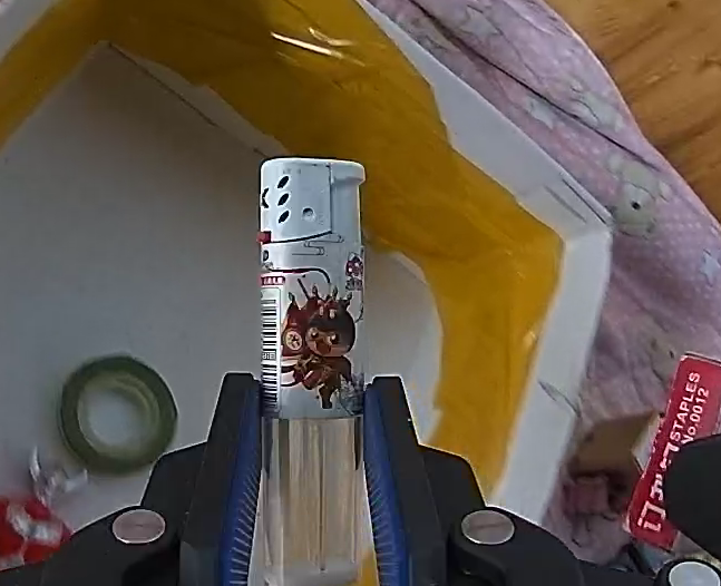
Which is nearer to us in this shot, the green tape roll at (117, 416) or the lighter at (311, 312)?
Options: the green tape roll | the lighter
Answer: the lighter
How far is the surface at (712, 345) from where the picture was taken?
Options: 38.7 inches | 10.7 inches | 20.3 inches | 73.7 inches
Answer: 20.3 inches
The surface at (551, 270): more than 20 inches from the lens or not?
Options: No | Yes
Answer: No
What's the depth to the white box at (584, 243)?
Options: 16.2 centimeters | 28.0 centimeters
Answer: 28.0 centimeters
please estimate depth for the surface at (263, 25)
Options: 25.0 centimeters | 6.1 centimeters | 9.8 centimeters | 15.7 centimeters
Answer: 25.0 centimeters
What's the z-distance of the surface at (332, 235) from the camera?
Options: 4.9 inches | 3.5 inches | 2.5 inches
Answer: 4.9 inches
